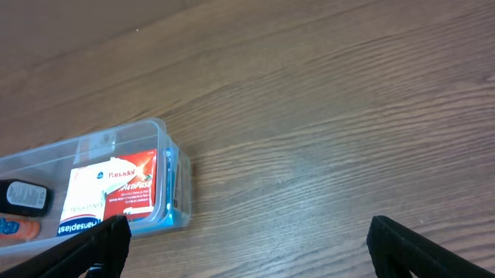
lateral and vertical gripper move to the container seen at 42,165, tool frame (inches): left: 12.4 / down: 5.0
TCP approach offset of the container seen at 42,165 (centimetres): 25.6
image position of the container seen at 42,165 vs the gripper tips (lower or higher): higher
